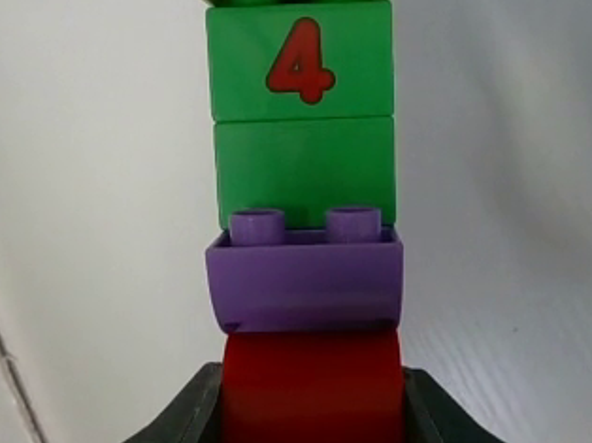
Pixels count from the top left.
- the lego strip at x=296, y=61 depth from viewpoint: 12.5cm.
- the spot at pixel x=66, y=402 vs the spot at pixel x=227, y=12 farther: The spot at pixel x=66, y=402.
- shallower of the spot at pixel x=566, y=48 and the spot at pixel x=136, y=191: The spot at pixel x=566, y=48.
